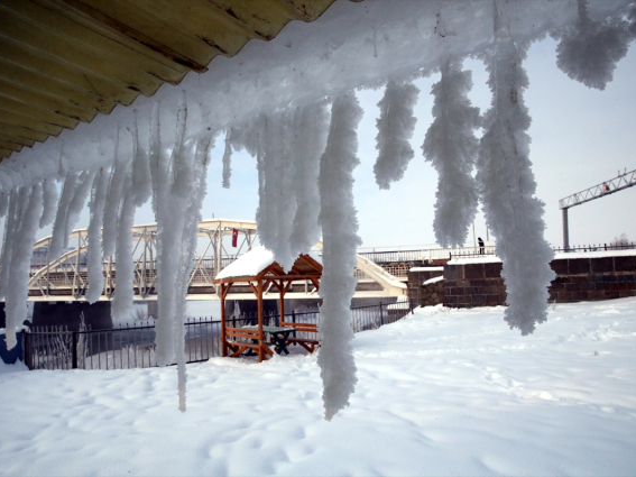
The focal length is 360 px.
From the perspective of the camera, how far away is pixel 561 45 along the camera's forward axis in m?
1.11

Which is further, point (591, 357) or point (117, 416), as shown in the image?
point (591, 357)

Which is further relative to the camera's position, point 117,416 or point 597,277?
point 597,277

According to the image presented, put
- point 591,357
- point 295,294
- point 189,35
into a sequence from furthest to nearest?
point 295,294 → point 591,357 → point 189,35

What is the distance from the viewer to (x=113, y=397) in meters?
5.16

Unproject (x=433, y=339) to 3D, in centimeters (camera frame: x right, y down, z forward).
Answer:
(260, 227, 800)

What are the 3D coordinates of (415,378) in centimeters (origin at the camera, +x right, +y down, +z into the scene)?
(141, 203, 515)

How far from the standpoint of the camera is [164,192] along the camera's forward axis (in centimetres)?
201

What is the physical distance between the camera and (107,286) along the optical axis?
97.5 feet

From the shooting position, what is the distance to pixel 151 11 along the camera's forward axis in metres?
1.32

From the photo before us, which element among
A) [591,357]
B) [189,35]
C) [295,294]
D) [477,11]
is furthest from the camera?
[295,294]

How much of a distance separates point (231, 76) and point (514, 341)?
7.17 metres

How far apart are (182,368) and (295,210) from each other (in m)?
1.14

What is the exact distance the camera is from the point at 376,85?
1.50 m

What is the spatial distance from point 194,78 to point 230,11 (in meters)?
0.54

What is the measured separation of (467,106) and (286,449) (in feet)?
10.3

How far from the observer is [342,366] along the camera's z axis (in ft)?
4.70

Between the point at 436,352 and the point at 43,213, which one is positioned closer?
the point at 43,213

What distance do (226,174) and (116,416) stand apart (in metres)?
3.92

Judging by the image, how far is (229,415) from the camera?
4.12m

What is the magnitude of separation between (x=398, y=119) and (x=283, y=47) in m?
0.56

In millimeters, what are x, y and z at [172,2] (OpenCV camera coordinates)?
(-520, -841, 1267)

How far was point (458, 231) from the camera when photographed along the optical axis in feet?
3.90
